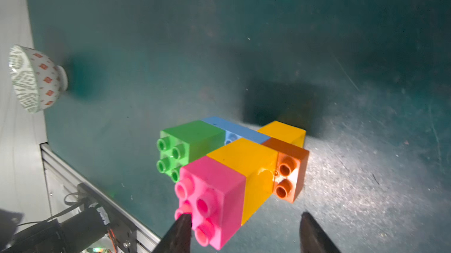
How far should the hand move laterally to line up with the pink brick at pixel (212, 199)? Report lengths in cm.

Left: 1.4 centimetres.

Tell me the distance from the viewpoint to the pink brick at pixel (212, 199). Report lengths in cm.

Approx. 9.8 centimetres.

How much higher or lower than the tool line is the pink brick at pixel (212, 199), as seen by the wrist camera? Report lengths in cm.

Up: 0.8 centimetres.

